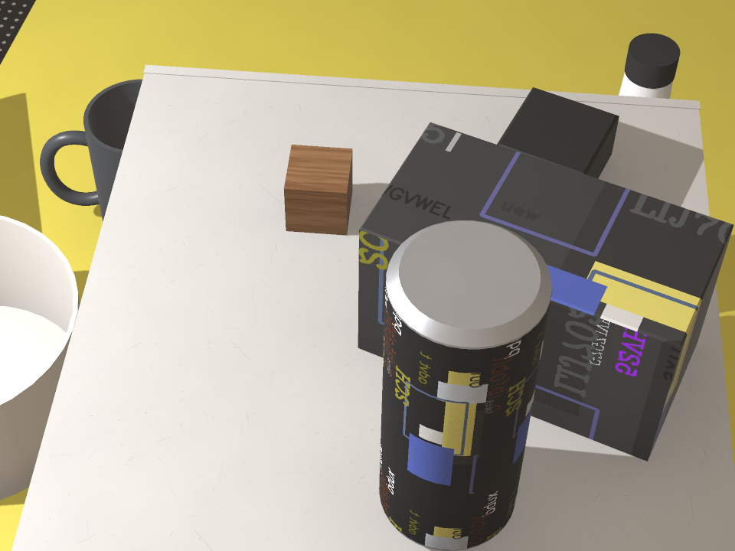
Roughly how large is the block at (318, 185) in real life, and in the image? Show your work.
Actual span ~ 3.9 cm
Edge pixels: (315, 233), (321, 146)
Span in the image = sqrt((321 - 315)**2 + (233 - 146)**2) = 87 px
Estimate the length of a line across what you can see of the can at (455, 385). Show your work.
Actual span ~ 5.1 cm
Edge pixels: (383, 383), (534, 388)
Span in the image = sqrt((534 - 383)**2 + (388 - 383)**2) = 151 px
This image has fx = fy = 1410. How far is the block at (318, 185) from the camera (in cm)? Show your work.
Depth = focal length * actual span / span in the image = 1410 * 3.9 / 87 = 63.2 cm
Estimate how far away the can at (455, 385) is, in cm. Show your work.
Depth = focal length * actual span / span in the image = 1410 * 5.1 / 151 = 47.6 cm
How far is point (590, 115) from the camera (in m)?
0.650
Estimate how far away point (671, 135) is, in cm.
68.1
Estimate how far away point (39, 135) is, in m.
1.105
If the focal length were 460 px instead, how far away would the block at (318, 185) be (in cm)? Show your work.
Depth = focal length * actual span / span in the image = 460 * 3.9 / 87 = 20.6 cm
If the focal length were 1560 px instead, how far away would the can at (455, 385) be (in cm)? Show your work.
Depth = focal length * actual span / span in the image = 1560 * 5.1 / 151 = 52.7 cm
